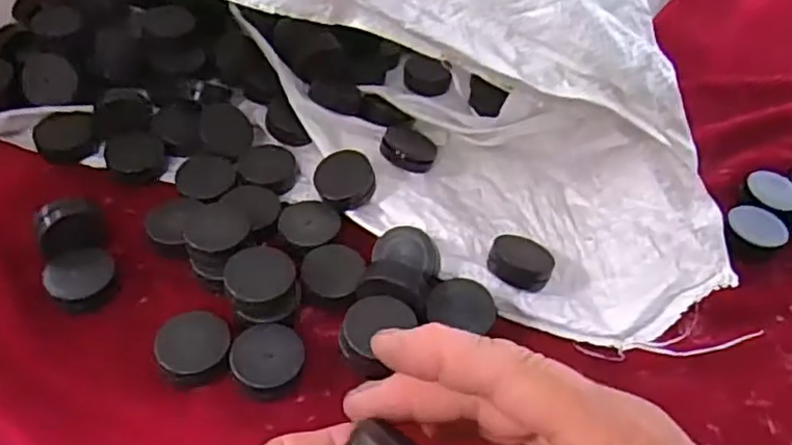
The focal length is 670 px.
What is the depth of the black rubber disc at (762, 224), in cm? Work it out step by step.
Endpoints: (728, 211), (788, 241)
Actual span ≈ 3.9 cm
Span in the image = √((788 - 728)² + (241 - 211)²) = 67 px
Depth = focal length · actual span / span in the image = 670 · 3.9 / 67 = 39.0 cm
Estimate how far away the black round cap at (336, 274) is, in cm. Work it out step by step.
Endpoints: (300, 269), (365, 269)
Actual span ≈ 3.2 cm
Span in the image = 365 - 300 = 65 px
Depth = focal length · actual span / span in the image = 670 · 3.2 / 65 = 33.0 cm
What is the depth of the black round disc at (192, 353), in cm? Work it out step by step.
Endpoints: (153, 347), (230, 347)
Actual span ≈ 3.5 cm
Span in the image = 230 - 153 = 77 px
Depth = focal length · actual span / span in the image = 670 · 3.5 / 77 = 30.5 cm
